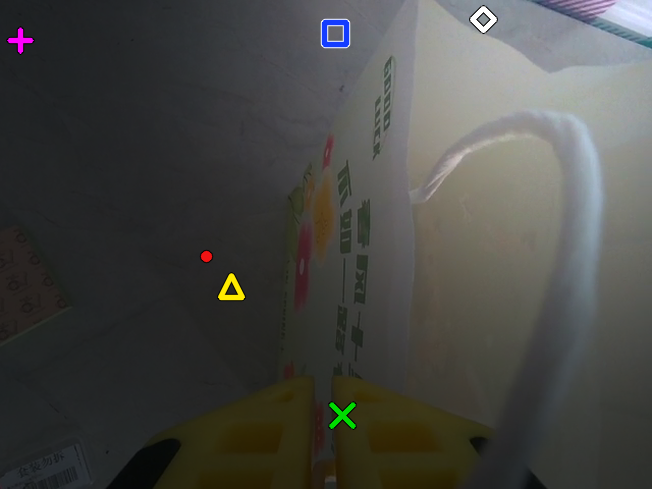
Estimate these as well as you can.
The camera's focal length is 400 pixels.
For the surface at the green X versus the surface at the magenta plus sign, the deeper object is the surface at the magenta plus sign.
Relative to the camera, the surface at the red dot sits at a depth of 13.9 inches.
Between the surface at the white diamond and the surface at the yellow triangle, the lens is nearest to the surface at the yellow triangle.
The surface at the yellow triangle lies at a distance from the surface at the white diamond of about 16.9 inches.
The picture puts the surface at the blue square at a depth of 16.5 inches.
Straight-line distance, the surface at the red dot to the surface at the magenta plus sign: 9.6 inches.
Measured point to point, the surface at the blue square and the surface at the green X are 17.0 inches apart.
